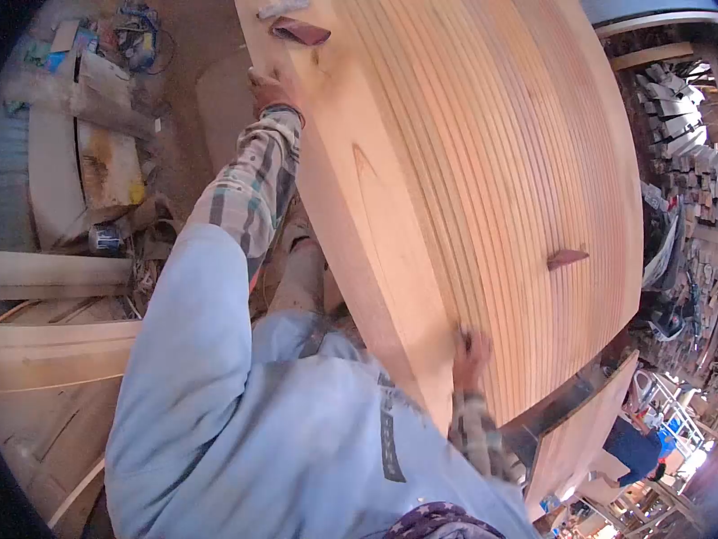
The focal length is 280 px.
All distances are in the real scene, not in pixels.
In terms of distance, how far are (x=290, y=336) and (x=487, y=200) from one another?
459 millimetres

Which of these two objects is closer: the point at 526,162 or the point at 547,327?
the point at 526,162

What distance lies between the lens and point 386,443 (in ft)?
0.83

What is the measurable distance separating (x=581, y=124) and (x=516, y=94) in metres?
0.26

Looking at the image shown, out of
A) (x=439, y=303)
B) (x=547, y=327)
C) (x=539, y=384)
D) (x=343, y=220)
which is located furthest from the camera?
(x=539, y=384)

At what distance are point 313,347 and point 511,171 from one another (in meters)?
0.53

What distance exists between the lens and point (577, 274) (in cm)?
59.0

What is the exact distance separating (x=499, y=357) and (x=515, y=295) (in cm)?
16.8

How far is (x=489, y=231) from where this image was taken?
0.51 metres

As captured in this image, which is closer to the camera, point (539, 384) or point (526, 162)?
point (526, 162)

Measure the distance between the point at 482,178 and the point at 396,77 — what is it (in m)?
0.26

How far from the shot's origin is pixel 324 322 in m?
0.56

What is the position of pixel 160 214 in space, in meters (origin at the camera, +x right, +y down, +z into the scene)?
(-0.866, -0.228, 0.953)

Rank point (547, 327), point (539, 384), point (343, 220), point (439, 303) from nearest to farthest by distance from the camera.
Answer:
point (343, 220) < point (439, 303) < point (547, 327) < point (539, 384)

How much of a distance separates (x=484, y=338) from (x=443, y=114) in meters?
0.45

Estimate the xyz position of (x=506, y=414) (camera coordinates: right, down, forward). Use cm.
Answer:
(45.2, 46.2, 68.5)

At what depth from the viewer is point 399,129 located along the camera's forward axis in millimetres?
438

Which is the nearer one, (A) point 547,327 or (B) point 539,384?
(A) point 547,327

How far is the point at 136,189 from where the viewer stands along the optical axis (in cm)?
89.7

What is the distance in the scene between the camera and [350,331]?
1.855 ft

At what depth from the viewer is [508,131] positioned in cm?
46.3

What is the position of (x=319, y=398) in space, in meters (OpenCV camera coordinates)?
(-0.037, 0.115, 0.226)

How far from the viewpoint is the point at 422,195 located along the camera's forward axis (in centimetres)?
47.3
